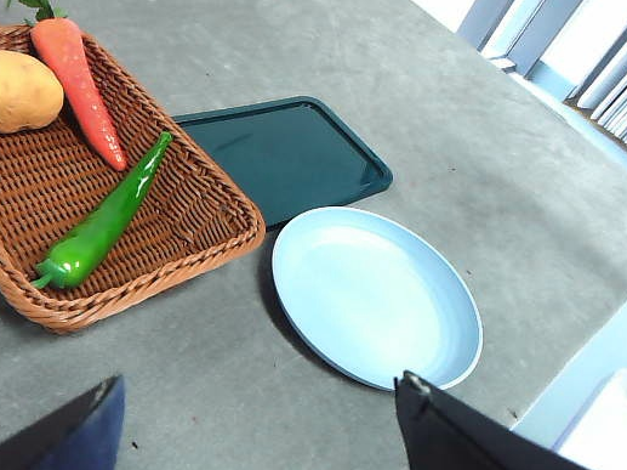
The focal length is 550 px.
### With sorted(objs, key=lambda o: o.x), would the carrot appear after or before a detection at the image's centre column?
Before

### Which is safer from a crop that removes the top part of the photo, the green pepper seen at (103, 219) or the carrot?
The green pepper

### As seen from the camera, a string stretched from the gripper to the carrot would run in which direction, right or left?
Left

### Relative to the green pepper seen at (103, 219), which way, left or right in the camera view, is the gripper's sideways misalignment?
Right

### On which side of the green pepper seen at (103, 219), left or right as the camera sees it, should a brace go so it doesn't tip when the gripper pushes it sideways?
Left

